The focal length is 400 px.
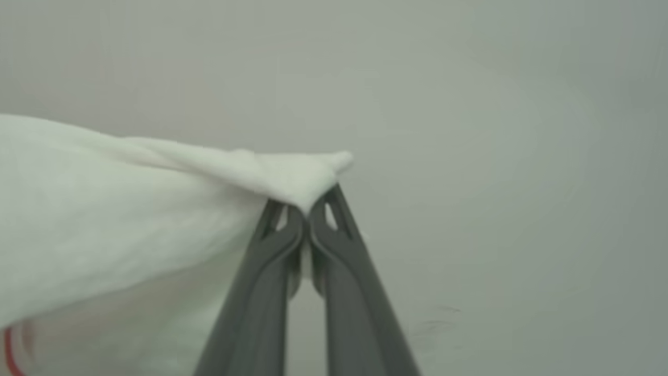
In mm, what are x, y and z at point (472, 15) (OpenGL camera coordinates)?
(122, 152, -345)

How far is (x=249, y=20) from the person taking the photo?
319 mm

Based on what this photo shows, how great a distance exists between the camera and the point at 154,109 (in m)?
0.34

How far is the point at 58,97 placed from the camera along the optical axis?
1.056ft

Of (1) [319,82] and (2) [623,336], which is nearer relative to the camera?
(1) [319,82]

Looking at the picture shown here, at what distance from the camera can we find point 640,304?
21.33 inches

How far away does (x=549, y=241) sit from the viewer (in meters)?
0.47

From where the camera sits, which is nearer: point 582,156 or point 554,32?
point 554,32

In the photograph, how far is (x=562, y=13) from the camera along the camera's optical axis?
35.5 centimetres

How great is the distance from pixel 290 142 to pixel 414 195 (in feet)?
0.47

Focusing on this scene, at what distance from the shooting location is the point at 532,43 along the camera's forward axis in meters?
0.36

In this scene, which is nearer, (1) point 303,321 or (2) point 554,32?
(2) point 554,32

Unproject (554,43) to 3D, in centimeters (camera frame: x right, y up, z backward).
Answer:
(20.4, 13.4, -36.7)

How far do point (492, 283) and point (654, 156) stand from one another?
220 millimetres

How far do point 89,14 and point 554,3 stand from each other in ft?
1.32

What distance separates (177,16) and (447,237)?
1.143 feet

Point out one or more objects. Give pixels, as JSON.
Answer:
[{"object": "garment", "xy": [72, 211]}]

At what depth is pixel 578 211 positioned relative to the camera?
45.4 cm
